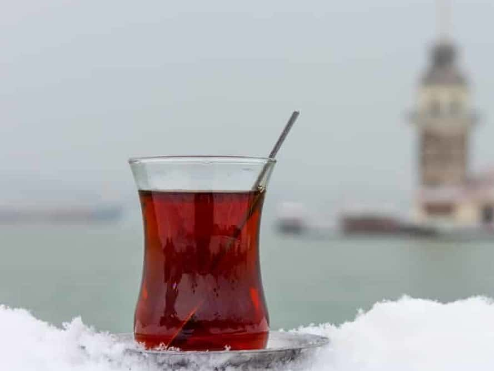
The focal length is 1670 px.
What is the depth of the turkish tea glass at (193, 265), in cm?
66.1
